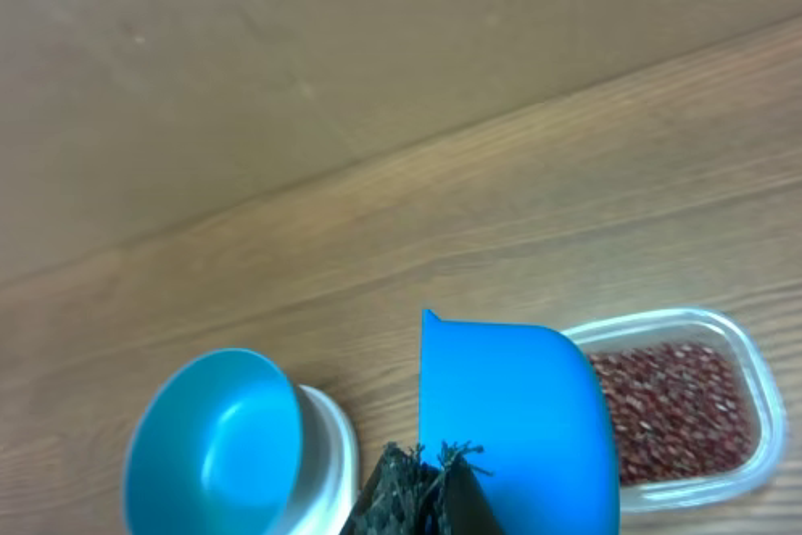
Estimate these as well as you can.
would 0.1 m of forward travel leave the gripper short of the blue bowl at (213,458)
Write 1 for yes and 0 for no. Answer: 1
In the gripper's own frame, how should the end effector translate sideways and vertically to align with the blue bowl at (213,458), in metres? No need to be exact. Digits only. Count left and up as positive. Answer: 0.20, -0.26
